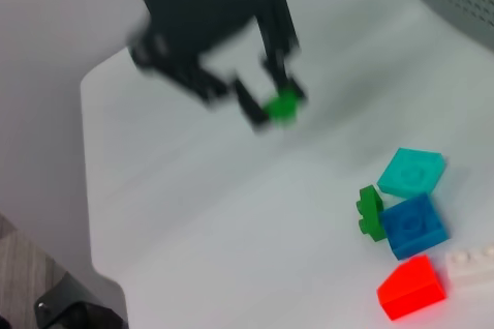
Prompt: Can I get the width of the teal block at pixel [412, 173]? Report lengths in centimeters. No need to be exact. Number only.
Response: 4

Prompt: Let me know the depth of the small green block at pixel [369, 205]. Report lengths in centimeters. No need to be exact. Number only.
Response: 38

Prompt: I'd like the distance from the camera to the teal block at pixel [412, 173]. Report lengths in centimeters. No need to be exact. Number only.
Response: 39

